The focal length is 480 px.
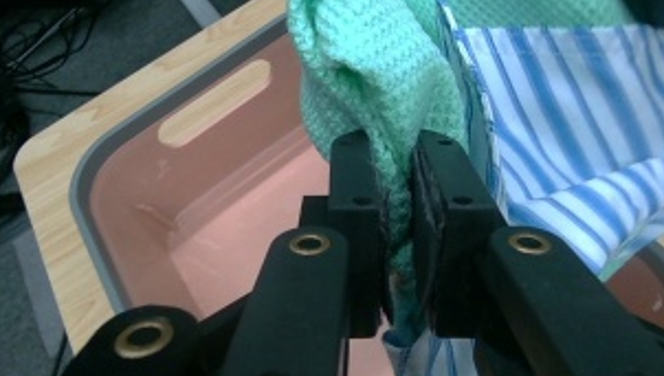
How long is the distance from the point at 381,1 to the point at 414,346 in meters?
0.074

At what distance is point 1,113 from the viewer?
136.6 centimetres

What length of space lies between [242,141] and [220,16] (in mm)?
1317

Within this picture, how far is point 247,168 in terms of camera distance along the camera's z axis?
352mm

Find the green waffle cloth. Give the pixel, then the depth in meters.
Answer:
(377, 56), 0.096 meters

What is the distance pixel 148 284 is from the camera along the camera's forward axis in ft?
0.887

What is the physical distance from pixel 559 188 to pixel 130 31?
1715 millimetres

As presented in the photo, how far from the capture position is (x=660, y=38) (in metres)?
0.120

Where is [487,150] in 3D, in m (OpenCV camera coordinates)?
(0.036, -0.009, 0.107)

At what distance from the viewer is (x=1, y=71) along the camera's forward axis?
4.861ft

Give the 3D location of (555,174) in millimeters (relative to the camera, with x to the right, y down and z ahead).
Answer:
(54, -3, 112)

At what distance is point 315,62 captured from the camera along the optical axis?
0.319 feet

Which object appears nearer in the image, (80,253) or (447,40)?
(447,40)

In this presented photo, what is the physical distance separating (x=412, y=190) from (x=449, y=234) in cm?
2.7

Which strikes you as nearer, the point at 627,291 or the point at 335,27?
the point at 335,27

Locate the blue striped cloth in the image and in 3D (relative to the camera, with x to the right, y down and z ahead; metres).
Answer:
(618, 122), at (0.077, -0.018, 0.123)

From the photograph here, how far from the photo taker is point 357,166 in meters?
0.094

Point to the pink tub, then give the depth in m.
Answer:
[212, 212], 0.343 m

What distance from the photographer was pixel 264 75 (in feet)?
1.044

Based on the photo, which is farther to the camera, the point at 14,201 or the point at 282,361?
the point at 14,201
